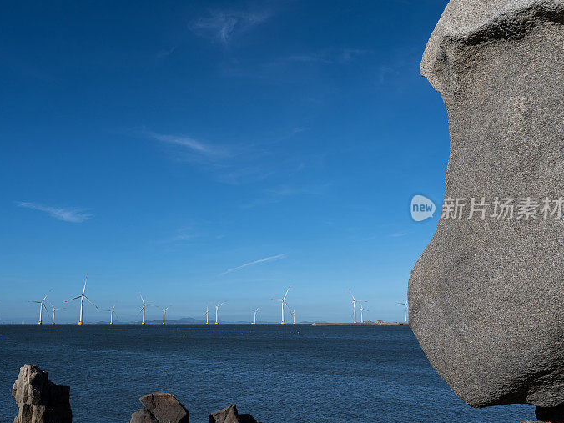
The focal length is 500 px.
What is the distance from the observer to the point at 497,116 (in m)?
7.47

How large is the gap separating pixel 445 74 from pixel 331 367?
158ft

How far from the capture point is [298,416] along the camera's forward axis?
86.2 feet

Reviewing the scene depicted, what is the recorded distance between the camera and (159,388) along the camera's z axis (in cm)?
3563

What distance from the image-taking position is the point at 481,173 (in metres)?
7.62

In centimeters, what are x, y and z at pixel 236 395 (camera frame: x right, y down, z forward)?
(-299, 1206, 3258)

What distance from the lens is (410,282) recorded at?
29.3 ft

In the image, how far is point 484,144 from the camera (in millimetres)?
7627

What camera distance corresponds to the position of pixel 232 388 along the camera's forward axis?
35938 millimetres

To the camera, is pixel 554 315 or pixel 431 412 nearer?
pixel 554 315

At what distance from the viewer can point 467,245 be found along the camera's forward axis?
7552 mm

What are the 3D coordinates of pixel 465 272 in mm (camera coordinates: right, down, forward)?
(2694, 898, 7470)

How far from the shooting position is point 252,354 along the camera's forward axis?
242ft

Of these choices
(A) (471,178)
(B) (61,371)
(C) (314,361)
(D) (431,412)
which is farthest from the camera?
(C) (314,361)

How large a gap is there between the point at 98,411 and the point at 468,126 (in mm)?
26088

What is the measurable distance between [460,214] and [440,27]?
319 centimetres

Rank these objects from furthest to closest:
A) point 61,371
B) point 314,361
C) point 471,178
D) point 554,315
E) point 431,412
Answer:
1. point 314,361
2. point 61,371
3. point 431,412
4. point 471,178
5. point 554,315

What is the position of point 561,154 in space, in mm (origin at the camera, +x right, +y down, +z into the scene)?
(3682, -748, 6717)

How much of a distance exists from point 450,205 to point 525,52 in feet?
8.14

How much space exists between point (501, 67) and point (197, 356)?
66028mm

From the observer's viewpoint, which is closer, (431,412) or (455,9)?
(455,9)

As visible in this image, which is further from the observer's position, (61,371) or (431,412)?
(61,371)

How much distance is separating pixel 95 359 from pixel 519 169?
64354mm
